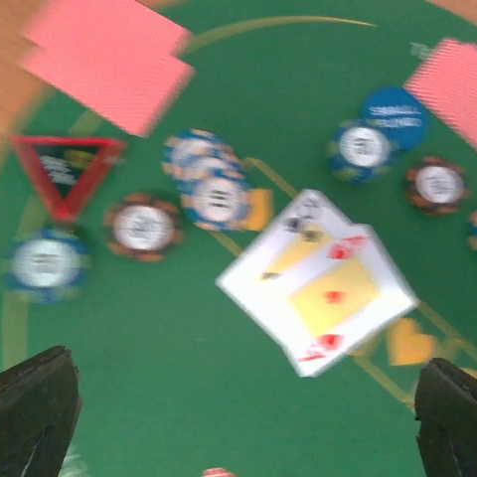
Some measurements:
**Going by the photo, to move the chips at column 212, row 194 to where the face-up cards at column 316, row 283 is, would you go right or left?**
right

**In the frame, which way do you look from the chips at column 212, row 194 to find the face-up cards at column 316, row 283: down or up?**
down

**Hey, if I nudge the gripper 7cm forward, are the fingertips going to end up past the chips at column 212, row 194?**
no

